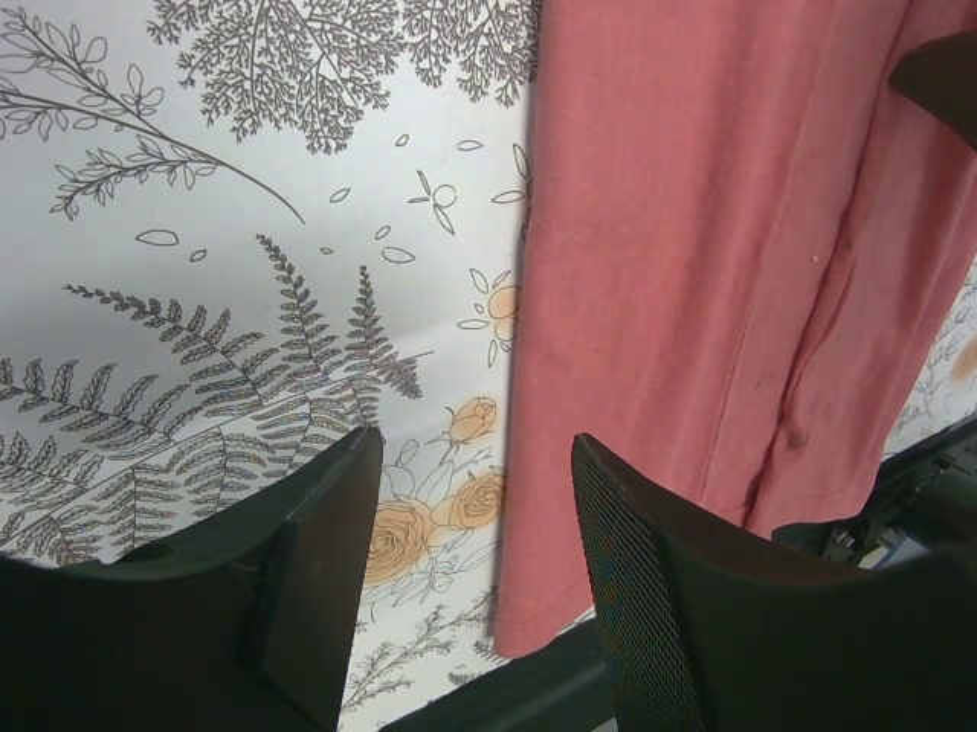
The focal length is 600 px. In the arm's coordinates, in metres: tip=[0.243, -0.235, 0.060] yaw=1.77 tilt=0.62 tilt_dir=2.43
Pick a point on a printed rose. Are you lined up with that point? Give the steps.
Printed rose: pixel (402, 526)
Spot straight below the gripper: (398, 365)
Error right in the image ~ -0.002 m
Error up in the image ~ -0.068 m
Image right, in the arm's axes = (cos(yaw), sin(yaw)) = (cos(1.77), sin(1.77)) = (-0.198, 0.980)
Image up, in the arm's axes = (-sin(yaw), cos(yaw)) = (-0.980, -0.198)
Move = error right * image right + error up * image up = -0.002 * (-0.198, 0.980) + (-0.068) * (-0.980, -0.198) = (0.067, 0.012) m
Target = tip + move = (0.243, -0.235) + (0.067, 0.012) = (0.310, -0.223) m
Length of the move = sqrt(0.067**2 + 0.012**2) = 0.068 m
Lined up (within 0.02 m)? 0.068 >= 0.02, so no
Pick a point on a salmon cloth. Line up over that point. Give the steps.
Salmon cloth: pixel (751, 244)
Spot straight below the gripper: (398, 365)
Error right in the image ~ 0.142 m
Error up in the image ~ 0.019 m
Image right, in the arm's axes = (cos(yaw), sin(yaw)) = (cos(1.77), sin(1.77)) = (-0.198, 0.980)
Image up, in the arm's axes = (-sin(yaw), cos(yaw)) = (-0.980, -0.198)
Move = error right * image right + error up * image up = 0.142 * (-0.198, 0.980) + 0.019 * (-0.980, -0.198) = (-0.047, 0.135) m
Target = tip + move = (0.243, -0.235) + (-0.047, 0.135) = (0.196, -0.100) m
Length of the move = sqrt((-0.047)**2 + 0.135**2) = 0.143 m
Lined up to begin with (within 0.02 m)? 0.143 >= 0.02, so no
